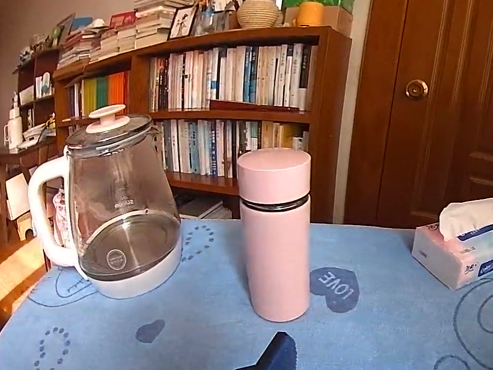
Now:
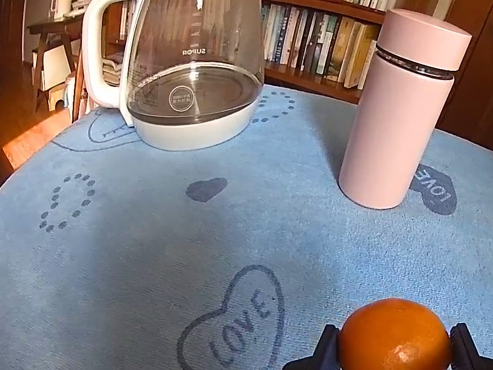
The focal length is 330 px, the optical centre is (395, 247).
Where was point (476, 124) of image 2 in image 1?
[411, 188]
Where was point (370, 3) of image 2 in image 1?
[282, 102]
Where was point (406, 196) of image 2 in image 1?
[311, 303]
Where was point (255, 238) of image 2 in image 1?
[189, 367]
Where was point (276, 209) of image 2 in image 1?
[202, 340]
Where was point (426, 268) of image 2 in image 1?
[326, 365]
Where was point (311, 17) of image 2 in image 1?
[235, 126]
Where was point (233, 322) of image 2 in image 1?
out of view
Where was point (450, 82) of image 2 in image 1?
[303, 207]
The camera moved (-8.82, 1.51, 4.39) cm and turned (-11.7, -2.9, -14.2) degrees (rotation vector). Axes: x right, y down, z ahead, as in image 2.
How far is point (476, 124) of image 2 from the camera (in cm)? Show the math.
Match in image 1: (411, 188)
Lens distortion: too large to triangulate
Estimated depth ≈ 107.7 cm
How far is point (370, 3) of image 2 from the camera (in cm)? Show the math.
Match in image 1: (282, 102)
Lens distortion: too large to triangulate
Estimated depth ≈ 77.8 cm
